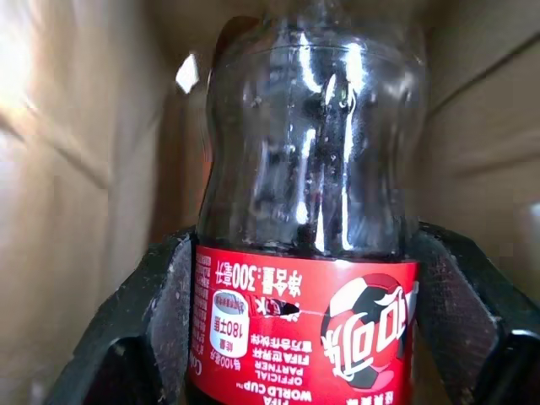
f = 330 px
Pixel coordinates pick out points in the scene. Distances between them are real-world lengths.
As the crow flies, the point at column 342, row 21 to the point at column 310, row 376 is 8cm.
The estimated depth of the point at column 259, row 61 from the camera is 8cm.
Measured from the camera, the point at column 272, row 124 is 8cm away.
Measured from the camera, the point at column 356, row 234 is 7cm away.
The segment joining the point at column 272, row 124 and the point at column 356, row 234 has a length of 3cm.
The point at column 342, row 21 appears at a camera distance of 8cm.
